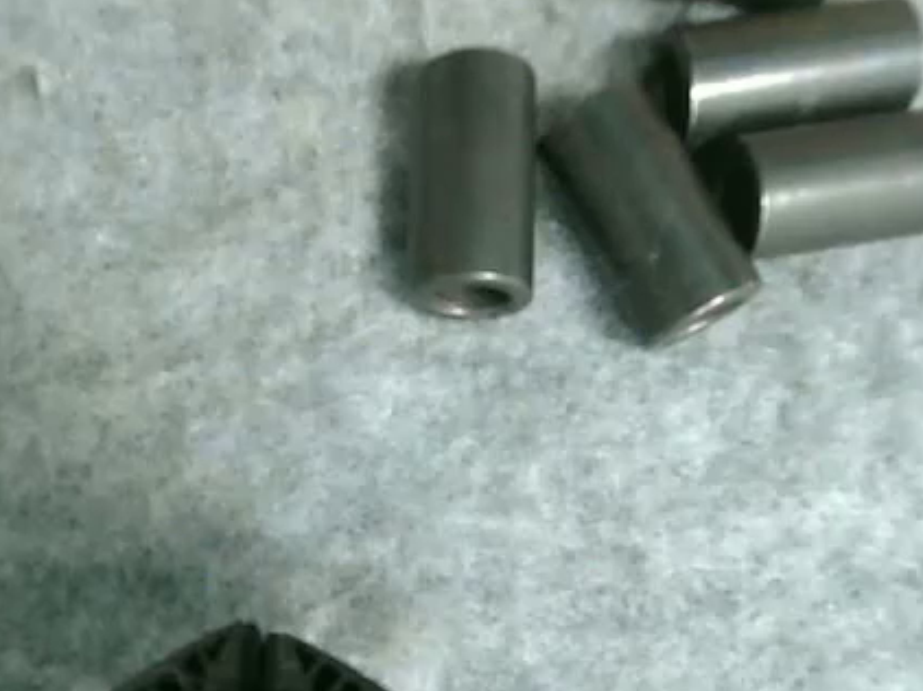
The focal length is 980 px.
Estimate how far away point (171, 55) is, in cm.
14.8
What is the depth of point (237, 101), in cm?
14.7
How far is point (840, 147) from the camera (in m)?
0.134
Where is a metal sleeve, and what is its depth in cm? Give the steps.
Location: (475, 95)
Edge pixels: (472, 49), (472, 318)
Span in the image = 318 - 49 = 269 px
Real span: about 3.7 cm
Distance from the camera = focal length * real span / span in the image = 980 * 3.7 / 269 = 13.5 cm
